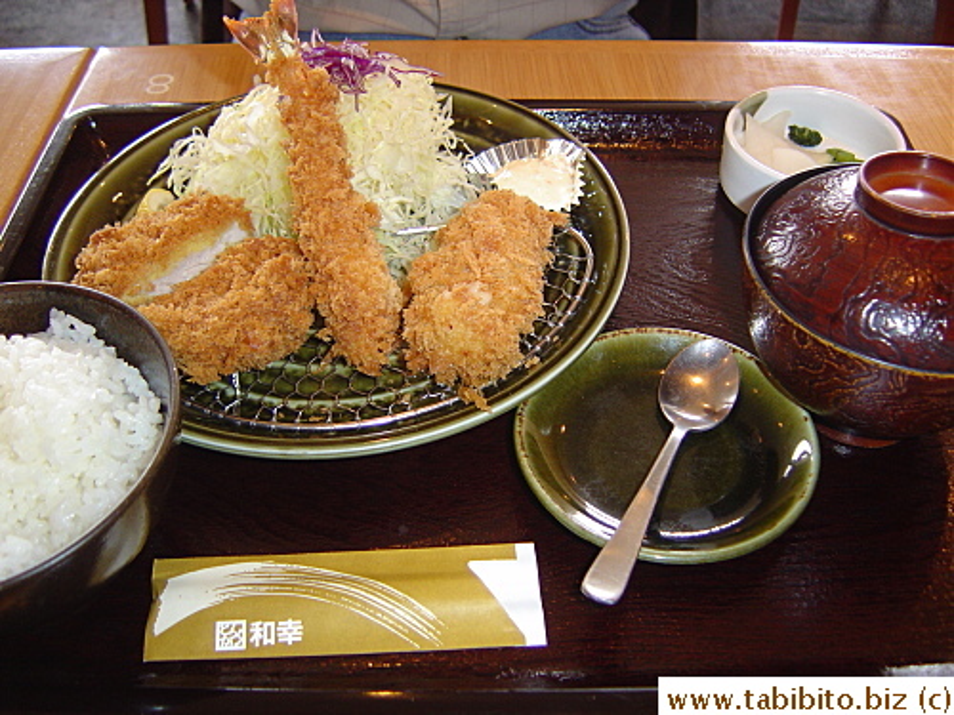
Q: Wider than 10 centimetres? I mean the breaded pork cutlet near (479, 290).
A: nope
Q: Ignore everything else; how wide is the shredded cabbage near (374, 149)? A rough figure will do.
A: Approximately 14 centimetres.
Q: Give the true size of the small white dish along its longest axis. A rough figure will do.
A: 8 centimetres, roughly.
